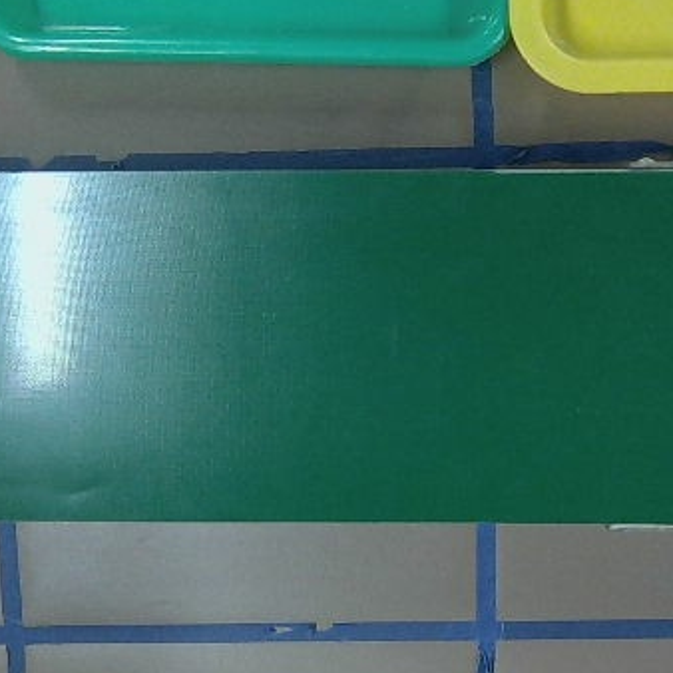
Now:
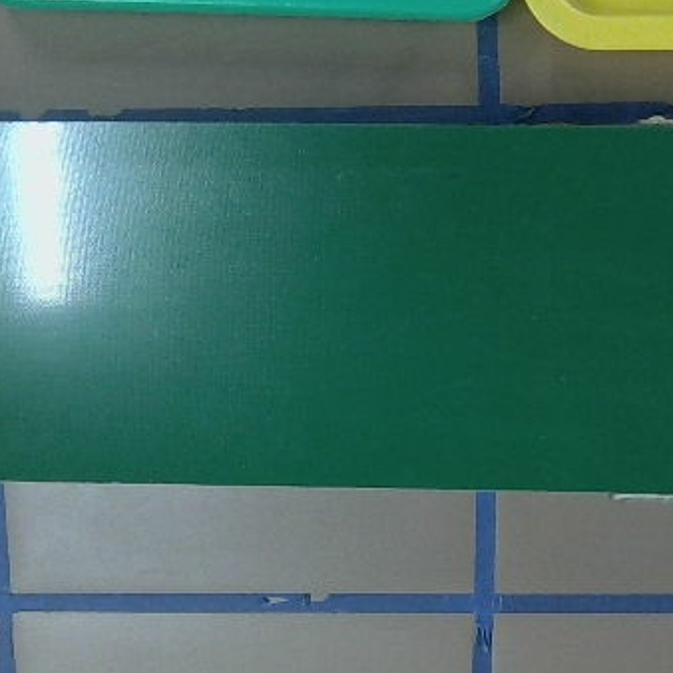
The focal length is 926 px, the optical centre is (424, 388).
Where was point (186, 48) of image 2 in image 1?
[189, 95]
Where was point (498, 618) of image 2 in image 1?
[500, 644]
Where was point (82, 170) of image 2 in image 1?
[83, 217]
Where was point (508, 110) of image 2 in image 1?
[503, 151]
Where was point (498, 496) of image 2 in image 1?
[498, 529]
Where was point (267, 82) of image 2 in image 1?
[268, 127]
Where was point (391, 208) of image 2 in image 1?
[389, 251]
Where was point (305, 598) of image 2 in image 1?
[311, 627]
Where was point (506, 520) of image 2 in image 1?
[506, 551]
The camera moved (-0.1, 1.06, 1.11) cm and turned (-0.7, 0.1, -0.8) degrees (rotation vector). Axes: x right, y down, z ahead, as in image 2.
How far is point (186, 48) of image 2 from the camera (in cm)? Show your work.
In image 1: (189, 95)
Lens distortion: small
Without the rotation = (189, 95) rotated by (0.7, -0.1, 0.8) degrees = (191, 79)
Shift in y = 79 − 48 = 31 px
Pixels from centre = 79 − 388 = -309 px
Depth = (focal length × move down − pixels from centre × move ahead) ÷ shift = (926 × 1.06 − (-309) × 1.11) ÷ 31 = (981.56 − (-342.99)) ÷ 31 = 1324.55 ÷ 31 = 42.7 cm
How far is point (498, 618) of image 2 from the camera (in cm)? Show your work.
In image 1: (500, 644)
Lens distortion: small
Without the rotation = (500, 644) rotated by (0.7, -0.1, 0.8) degrees = (495, 633)
Shift in y = 633 − 618 = 15 px
Pixels from centre = 633 − 388 = 245 px
Depth = (focal length × move down − pixels from centre × move ahead) ÷ shift = (926 × 1.06 − 245 × 1.11) ÷ 15 = (981.56 − 271.95) ÷ 15 = 709.61 ÷ 15 = 47.3 cm
